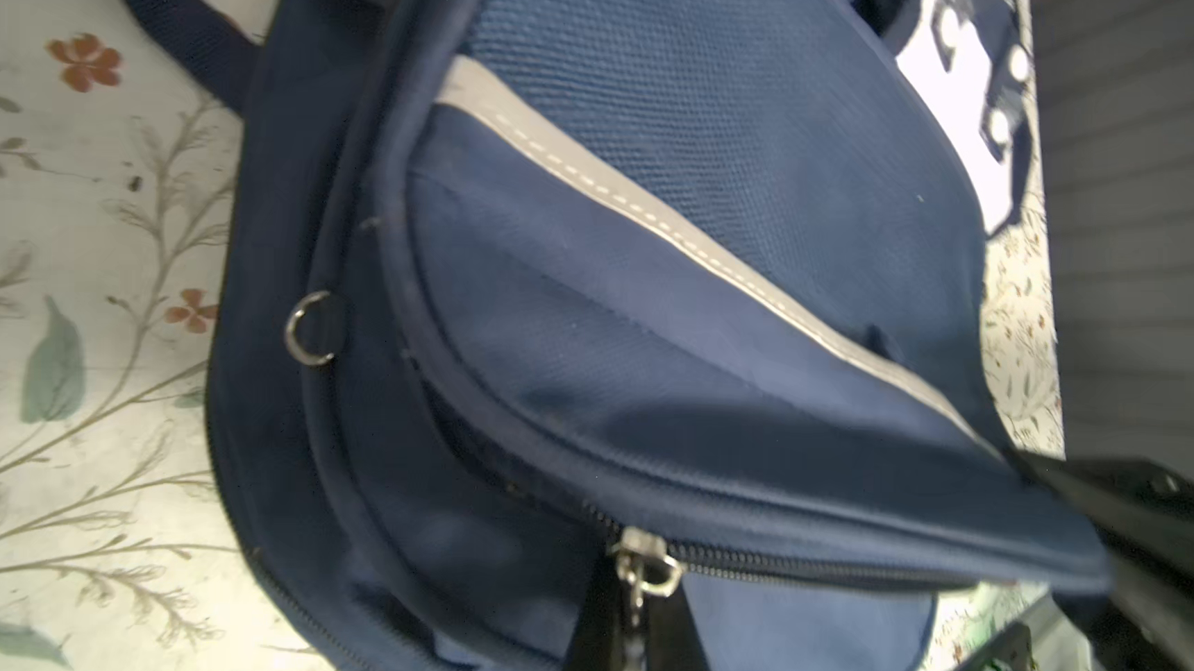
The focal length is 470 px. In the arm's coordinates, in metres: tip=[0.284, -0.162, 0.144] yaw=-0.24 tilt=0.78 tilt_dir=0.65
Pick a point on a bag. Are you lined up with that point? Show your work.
Bag: at (636, 154)
Spot straight below the gripper: (625, 578)
Gap right in the picture: about -0.004 m
Gap up in the picture: about 0.078 m
Picture right, in the arm's axes = (cos(yaw), sin(yaw)) = (cos(-0.24), sin(-0.24)) = (0.971, -0.238)
Picture up, in the arm's axes = (-sin(yaw), cos(yaw)) = (0.238, 0.971)
Move = gap right * picture right + gap up * picture up = -0.004 * (0.971, -0.238) + 0.078 * (0.238, 0.971) = (0.015, 0.077) m
Target = tip + move = (0.284, -0.162) + (0.015, 0.077) = (0.299, -0.085) m
Length of the move = sqrt(0.015^2 + 0.077^2) = 0.078 m
Lined up (within 0.02 m)? 0.078 >= 0.02, so no
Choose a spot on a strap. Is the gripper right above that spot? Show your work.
Strap: at (229, 67)
Spot straight below the gripper: (625, 578)
Gap right in the picture: about -0.090 m
Gap up in the picture: about 0.140 m
Picture right, in the arm's axes = (cos(yaw), sin(yaw)) = (cos(-0.24), sin(-0.24)) = (0.971, -0.238)
Picture up, in the arm's axes = (-sin(yaw), cos(yaw)) = (0.238, 0.971)
Move = gap right * picture right + gap up * picture up = -0.090 * (0.971, -0.238) + 0.140 * (0.238, 0.971) = (-0.054, 0.157) m
Target = tip + move = (0.284, -0.162) + (-0.054, 0.157) = (0.230, -0.005) m
Length of the move = sqrt((-0.054)^2 + 0.157^2) = 0.166 m
Lined up (within 0.02 m)? 0.166 >= 0.02, so no
